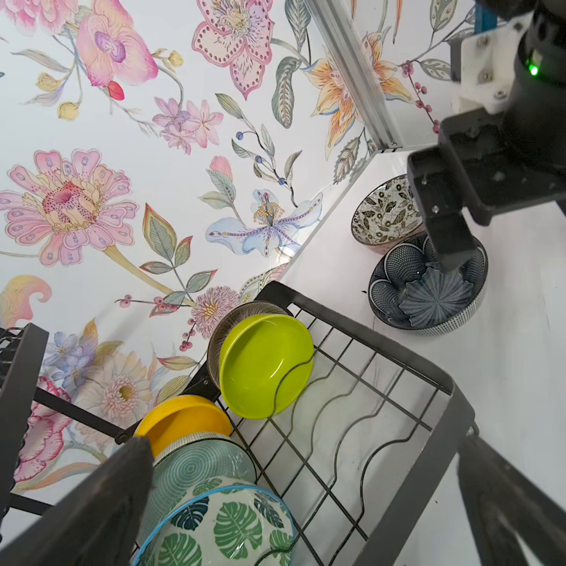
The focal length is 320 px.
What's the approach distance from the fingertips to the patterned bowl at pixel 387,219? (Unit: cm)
It's 37.8 cm.

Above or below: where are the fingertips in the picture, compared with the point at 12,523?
The fingertips appear above the point at 12,523 in the picture.

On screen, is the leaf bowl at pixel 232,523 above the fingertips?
No.

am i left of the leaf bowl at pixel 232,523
no

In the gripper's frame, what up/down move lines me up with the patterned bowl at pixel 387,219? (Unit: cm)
It's 4.8 cm down.

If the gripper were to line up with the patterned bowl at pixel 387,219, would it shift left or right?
For the patterned bowl at pixel 387,219, it's right.

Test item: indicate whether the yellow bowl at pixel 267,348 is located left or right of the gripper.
Left.

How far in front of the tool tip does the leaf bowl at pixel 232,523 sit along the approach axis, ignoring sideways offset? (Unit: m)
0.104 m more.

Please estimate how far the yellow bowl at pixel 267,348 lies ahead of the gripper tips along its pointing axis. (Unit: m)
Roughly 0.240 m.

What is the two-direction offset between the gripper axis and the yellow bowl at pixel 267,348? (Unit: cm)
The gripper should go 4.1 cm left and 15.3 cm down.

